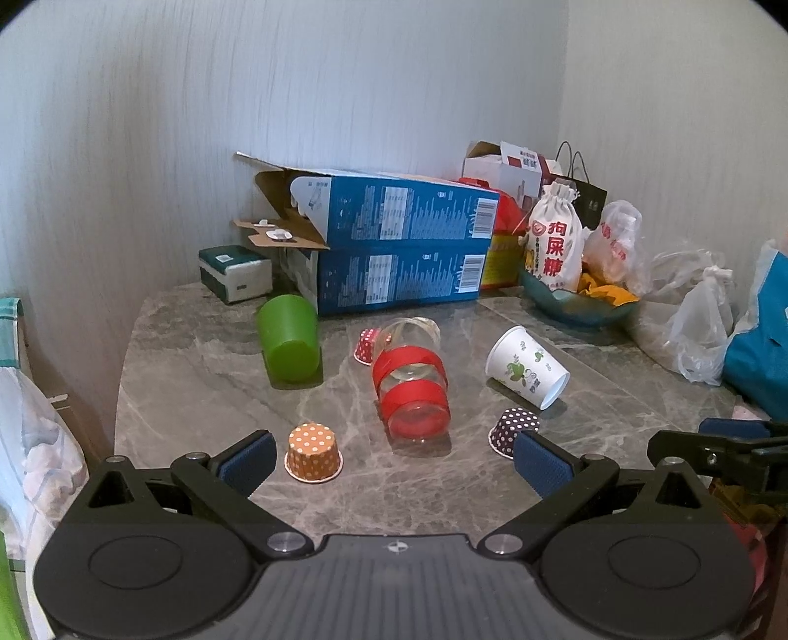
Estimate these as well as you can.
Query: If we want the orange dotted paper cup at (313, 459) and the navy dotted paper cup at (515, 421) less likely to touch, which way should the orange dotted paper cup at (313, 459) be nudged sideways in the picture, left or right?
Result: left
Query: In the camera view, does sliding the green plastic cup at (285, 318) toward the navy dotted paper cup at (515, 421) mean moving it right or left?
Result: right
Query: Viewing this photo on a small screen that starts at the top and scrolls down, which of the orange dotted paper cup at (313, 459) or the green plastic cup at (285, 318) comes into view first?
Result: the green plastic cup
